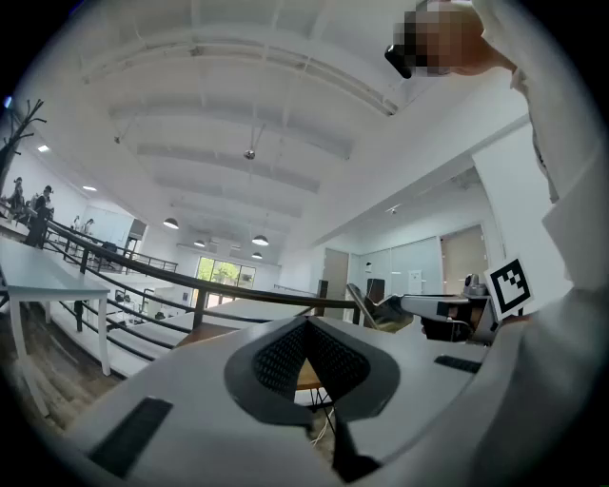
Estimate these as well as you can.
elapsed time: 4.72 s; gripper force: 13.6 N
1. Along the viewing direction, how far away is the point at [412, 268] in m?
2.9m.
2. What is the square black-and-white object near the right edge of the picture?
It is a printed fiducial marker with a blocky black-and-white pattern.
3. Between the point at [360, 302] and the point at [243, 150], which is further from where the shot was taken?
The point at [243, 150].
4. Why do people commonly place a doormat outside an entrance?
A doormat allows people to wipe dirt and moisture from their shoes before entering.
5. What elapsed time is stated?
4.72 s
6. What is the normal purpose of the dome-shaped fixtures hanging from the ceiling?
Lighting the room
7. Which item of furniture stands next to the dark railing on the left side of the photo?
A white table
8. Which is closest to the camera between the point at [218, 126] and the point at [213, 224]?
The point at [218, 126].
